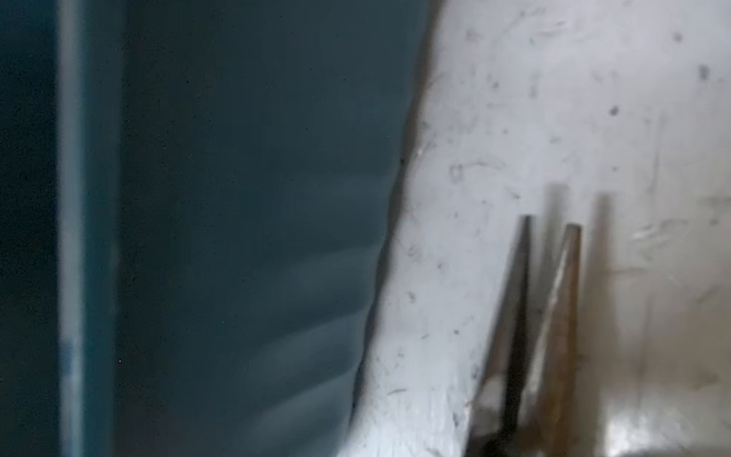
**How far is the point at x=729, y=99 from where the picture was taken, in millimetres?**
About 66 millimetres.

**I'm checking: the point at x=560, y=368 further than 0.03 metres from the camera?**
yep

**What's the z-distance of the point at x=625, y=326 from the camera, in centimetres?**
Depth: 8.1 centimetres.

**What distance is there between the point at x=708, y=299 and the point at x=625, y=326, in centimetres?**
About 1.5 centimetres apart.

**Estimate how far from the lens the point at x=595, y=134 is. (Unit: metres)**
0.081 metres, roughly.

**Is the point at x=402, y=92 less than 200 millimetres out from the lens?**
yep

